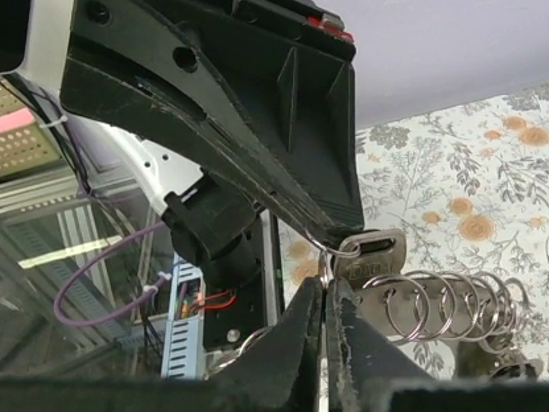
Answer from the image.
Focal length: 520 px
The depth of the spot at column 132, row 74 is 7.5 inches.
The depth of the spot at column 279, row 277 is 24.1 inches.
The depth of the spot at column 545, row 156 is 24.4 inches.
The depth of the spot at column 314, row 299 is 4.8 inches.
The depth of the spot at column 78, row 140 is 33.0 inches.
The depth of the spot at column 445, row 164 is 26.1 inches.
